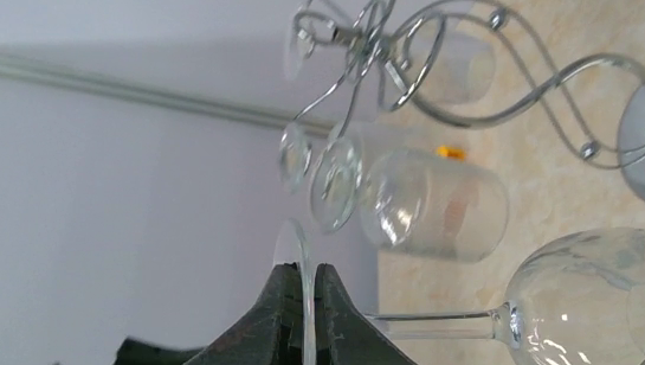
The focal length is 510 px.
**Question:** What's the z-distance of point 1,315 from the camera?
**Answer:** Roughly 0.809 meters from the viewpoint.

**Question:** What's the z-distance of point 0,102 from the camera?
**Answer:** Roughly 0.935 meters from the viewpoint.

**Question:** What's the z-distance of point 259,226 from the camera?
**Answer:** Roughly 1.028 meters from the viewpoint.

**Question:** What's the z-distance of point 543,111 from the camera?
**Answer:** Roughly 0.631 meters from the viewpoint.

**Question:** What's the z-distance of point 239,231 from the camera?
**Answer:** Roughly 1.010 meters from the viewpoint.

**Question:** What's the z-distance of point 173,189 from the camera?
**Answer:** Roughly 0.994 meters from the viewpoint.

